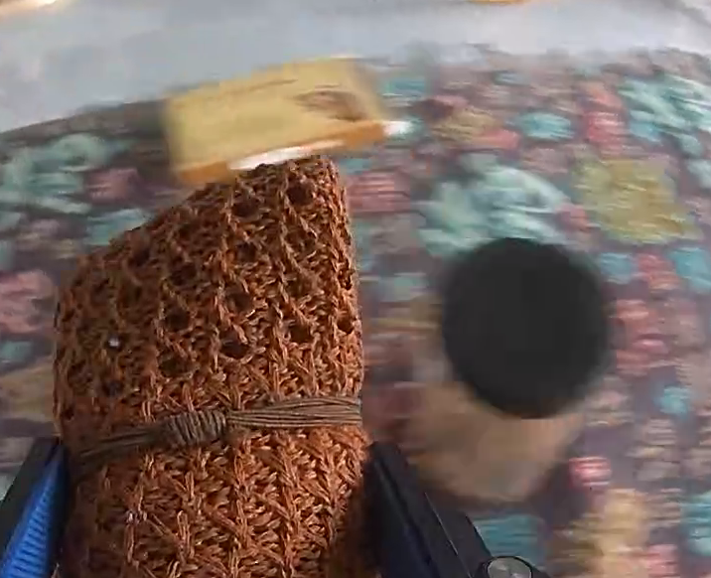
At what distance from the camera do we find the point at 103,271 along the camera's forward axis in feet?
0.378

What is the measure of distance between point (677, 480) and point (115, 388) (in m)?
0.329

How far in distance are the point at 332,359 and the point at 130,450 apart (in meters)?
0.039

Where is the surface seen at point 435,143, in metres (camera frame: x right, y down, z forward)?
(0.070, -0.121, 0.508)

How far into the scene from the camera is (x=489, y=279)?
0.258 meters

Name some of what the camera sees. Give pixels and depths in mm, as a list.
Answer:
- flat yellow box (278, 111): 515 mm
- rolled brown knitted cloth (221, 458): 98 mm

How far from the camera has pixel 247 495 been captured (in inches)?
3.81

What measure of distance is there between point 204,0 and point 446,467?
6.821 ft

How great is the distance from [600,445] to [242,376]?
289 mm

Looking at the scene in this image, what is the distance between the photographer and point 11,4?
2.109 metres

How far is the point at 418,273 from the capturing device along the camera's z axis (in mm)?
415

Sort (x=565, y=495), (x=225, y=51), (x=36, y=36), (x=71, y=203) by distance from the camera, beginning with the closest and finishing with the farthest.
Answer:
(x=565, y=495)
(x=71, y=203)
(x=225, y=51)
(x=36, y=36)

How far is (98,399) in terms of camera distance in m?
0.103

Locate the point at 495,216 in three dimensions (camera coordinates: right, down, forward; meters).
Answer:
(0.105, -0.053, 0.449)

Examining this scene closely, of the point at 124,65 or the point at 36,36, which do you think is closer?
the point at 124,65

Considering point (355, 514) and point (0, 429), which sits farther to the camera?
point (0, 429)

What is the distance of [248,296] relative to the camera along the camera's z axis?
0.111 meters

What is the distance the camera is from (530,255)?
10.48 inches
